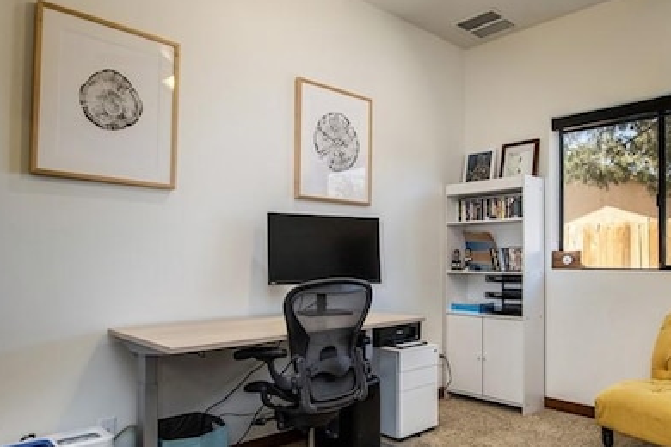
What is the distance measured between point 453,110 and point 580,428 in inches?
111

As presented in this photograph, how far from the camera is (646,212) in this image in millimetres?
3535

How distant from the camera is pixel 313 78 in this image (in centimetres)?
368

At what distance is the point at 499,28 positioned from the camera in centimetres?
429

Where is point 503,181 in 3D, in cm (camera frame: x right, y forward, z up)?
(133, 398, 33)

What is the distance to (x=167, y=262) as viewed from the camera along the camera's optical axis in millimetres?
2971

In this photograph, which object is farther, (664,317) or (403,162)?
(403,162)

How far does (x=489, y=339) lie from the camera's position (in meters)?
3.94

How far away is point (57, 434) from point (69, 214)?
103 centimetres

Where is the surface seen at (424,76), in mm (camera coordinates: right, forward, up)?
(768, 4411, 1241)

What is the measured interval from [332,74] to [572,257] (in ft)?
7.42

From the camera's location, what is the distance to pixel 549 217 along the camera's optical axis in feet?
13.2

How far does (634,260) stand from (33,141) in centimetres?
372

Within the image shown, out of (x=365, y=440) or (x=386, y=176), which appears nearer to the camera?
(x=365, y=440)

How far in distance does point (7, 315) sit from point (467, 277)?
10.8 ft

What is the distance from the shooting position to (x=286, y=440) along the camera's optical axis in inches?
133

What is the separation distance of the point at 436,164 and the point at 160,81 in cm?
233

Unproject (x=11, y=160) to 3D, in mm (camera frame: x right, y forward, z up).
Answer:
(-1429, 2572, 274)

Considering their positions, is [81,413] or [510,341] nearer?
[81,413]

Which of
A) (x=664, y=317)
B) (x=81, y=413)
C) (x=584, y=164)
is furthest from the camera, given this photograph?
(x=584, y=164)

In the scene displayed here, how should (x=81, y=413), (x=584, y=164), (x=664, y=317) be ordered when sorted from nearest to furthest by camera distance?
(x=81, y=413), (x=664, y=317), (x=584, y=164)

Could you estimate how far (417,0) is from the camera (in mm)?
3919

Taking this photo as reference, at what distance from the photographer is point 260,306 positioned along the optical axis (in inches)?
130
